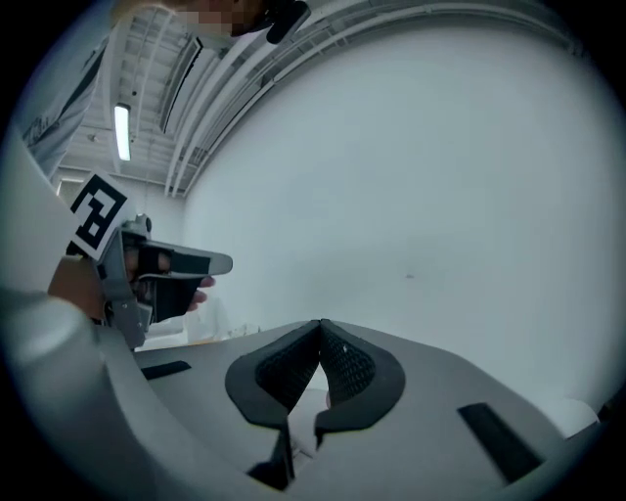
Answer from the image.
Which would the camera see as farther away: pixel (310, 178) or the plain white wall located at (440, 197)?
pixel (310, 178)
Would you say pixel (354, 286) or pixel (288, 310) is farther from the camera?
pixel (288, 310)
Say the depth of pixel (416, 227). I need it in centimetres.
33 centimeters
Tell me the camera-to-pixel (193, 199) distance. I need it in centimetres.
179 centimeters
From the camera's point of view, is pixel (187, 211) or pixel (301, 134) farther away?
pixel (187, 211)
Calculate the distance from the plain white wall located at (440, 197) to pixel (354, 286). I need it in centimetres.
33 centimeters
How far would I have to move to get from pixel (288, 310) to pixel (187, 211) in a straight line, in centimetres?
267 centimeters
